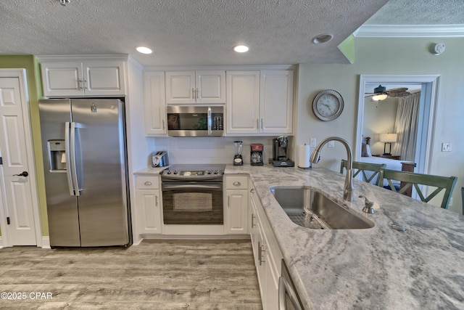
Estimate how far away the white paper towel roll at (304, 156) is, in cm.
234.4
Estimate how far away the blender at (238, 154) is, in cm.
275.6
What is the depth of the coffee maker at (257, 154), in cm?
268.4
